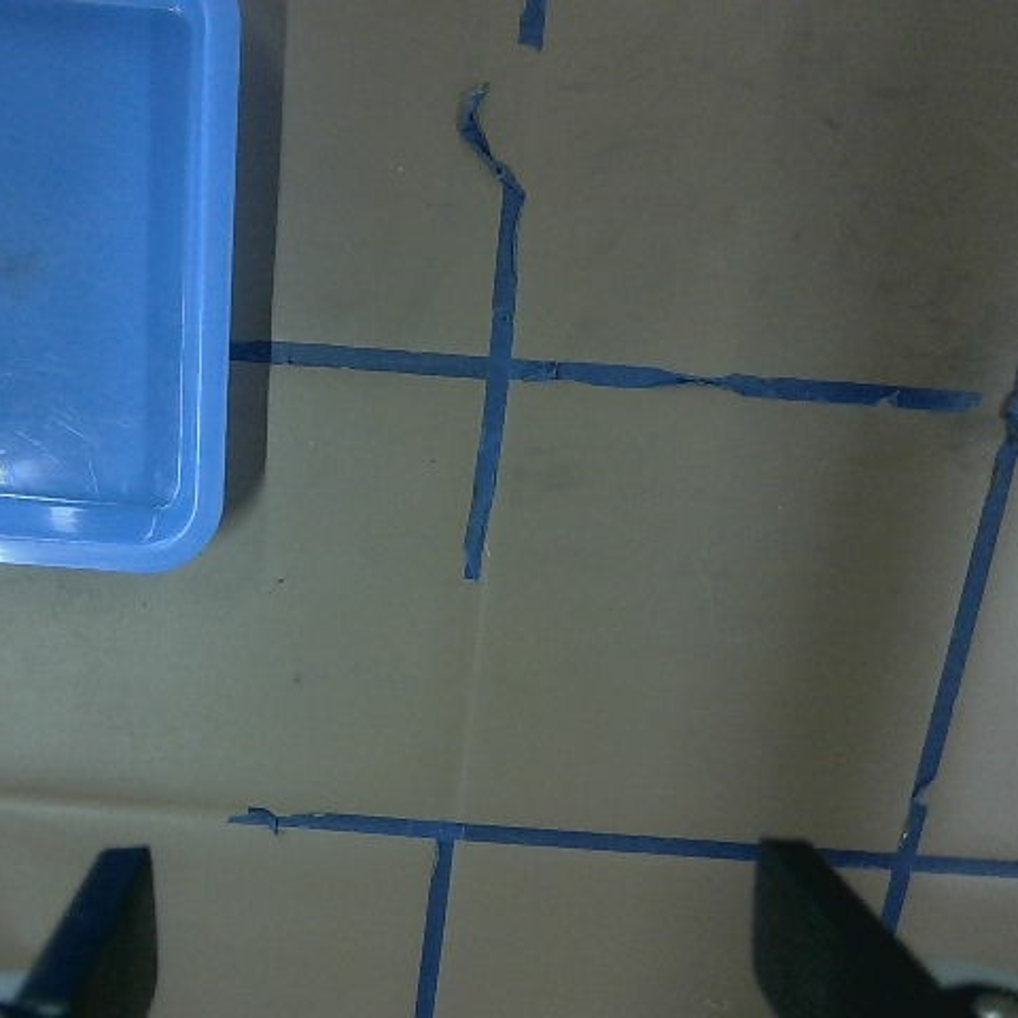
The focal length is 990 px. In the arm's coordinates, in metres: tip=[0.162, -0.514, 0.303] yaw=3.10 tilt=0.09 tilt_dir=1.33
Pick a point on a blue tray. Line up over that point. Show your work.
Blue tray: at (39, 147)
Where the gripper would land: (412, 503)
Gap right in the image ≈ -0.159 m
Gap up in the image ≈ 0.163 m
Image right, in the arm's axes = (cos(yaw), sin(yaw)) = (cos(3.10), sin(3.10)) = (-0.999, 0.042)
Image up, in the arm's axes = (-sin(yaw), cos(yaw)) = (-0.042, -0.999)
Move = gap right × image right + gap up × image up = -0.159 × (-0.999, 0.042) + 0.163 × (-0.042, -0.999) = (0.152, -0.170) m
New position = tip + move = (0.162, -0.514) + (0.152, -0.170) = (0.314, -0.684) m
Length of the move = √(0.152² + (-0.170)²) = 0.228 m
Lined up already (within 0.02 m)? 0.228 ≥ 0.02, so no
